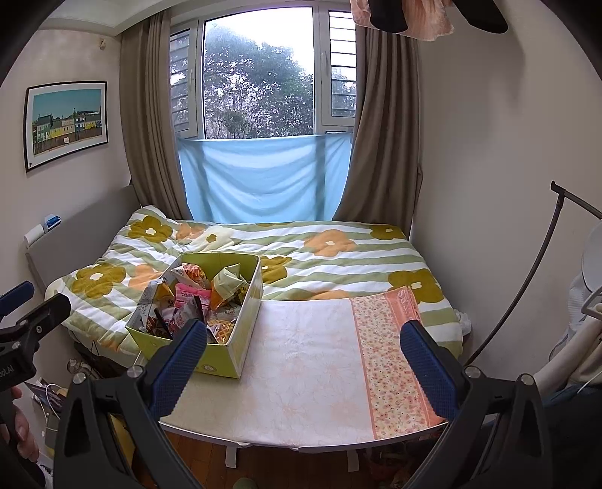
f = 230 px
Between the spot at 174,233 and the spot at 257,212, how far is it? In m, please.
About 0.67 meters
Is the spot at 257,212 further away from the camera than the spot at 174,233? Answer yes or no.
Yes
Range to the spot at 142,254? In m, please.
About 1.06 meters
Taking the spot at 105,220 as the reference, how far behind it is the spot at 180,208 in depth? In m, please.
About 0.51 meters
Tell me the distance from the viewpoint to the spot at 438,204. In m, please.
About 1.13 meters
dist the spot at 180,208 to the spot at 142,254? In m, please.
About 0.66 meters
I need to know if the spot at 271,149 is closer than 0.6 meters to the camera. Answer yes or no.
No
distance the spot at 438,204 and the spot at 105,220
In m, please.
About 2.06 meters
